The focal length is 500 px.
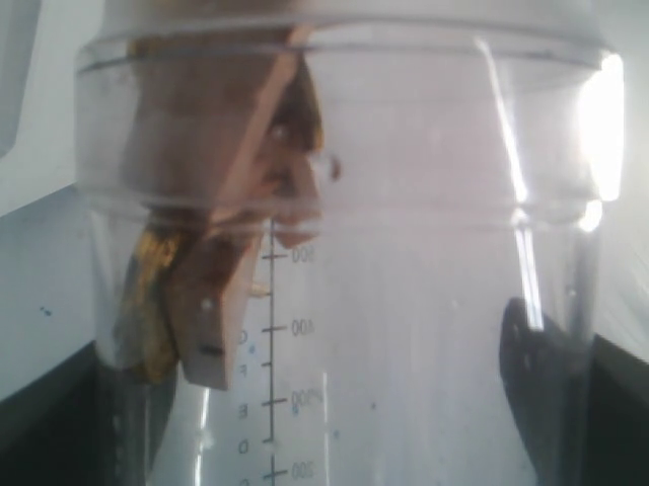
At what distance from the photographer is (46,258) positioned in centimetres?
50.5

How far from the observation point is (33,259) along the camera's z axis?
0.500m

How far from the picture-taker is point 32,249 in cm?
50.2

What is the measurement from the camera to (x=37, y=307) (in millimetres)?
488

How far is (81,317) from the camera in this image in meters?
0.503

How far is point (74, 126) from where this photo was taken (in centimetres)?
40.8

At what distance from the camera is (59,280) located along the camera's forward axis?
1.656 ft

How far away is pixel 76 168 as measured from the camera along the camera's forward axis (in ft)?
1.552

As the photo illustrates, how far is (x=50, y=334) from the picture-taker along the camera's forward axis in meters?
0.485
